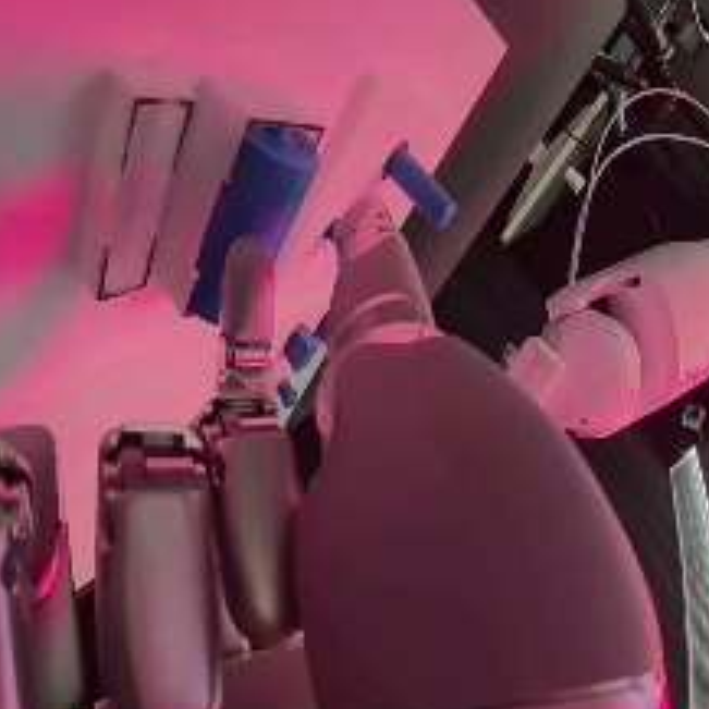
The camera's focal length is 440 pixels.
Input: does the camera sit more than 7.1 centimetres from the spot at column 292, row 57
Answer yes or no.
Output: Yes.
Input: does the camera sit more than 60 centimetres from the spot at column 455, row 102
Answer yes or no.
Output: No.
Input: does the camera sit more than 5.5 centimetres from the spot at column 44, row 191
Answer yes or no.
Output: Yes.
Input: does the camera sit more than 8.3 centimetres from the spot at column 200, row 60
Answer yes or no.
Output: Yes.
Input: does the camera sit more than 20 centimetres from the spot at column 70, row 14
Answer yes or no.
Output: No.
